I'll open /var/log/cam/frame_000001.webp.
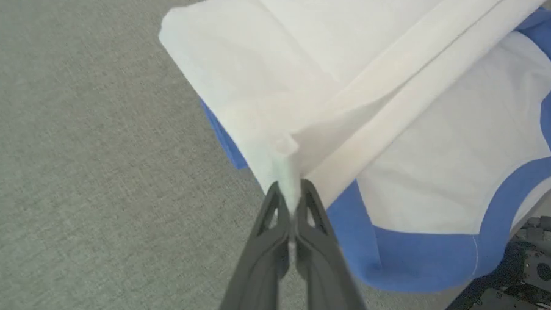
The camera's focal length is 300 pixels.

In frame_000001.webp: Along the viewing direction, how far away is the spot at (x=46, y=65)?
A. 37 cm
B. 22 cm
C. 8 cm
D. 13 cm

B

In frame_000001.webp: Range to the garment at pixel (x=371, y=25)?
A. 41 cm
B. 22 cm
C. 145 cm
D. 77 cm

B

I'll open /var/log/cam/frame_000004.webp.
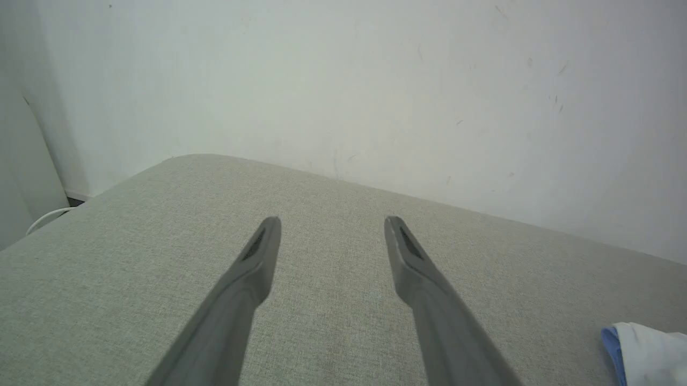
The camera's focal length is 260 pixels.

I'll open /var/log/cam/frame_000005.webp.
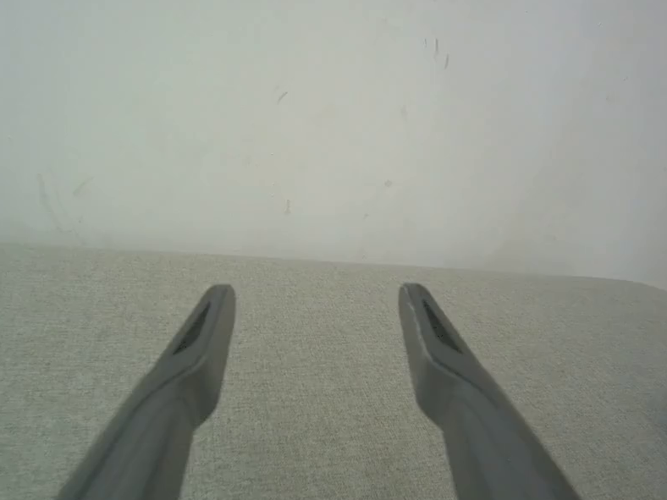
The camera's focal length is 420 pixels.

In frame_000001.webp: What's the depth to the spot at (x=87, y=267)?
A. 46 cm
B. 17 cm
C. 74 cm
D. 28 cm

B

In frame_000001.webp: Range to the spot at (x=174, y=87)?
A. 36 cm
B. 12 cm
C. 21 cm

C

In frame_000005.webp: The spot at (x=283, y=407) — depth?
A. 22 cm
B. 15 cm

A

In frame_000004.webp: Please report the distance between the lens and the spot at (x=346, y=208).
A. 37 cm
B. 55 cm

A

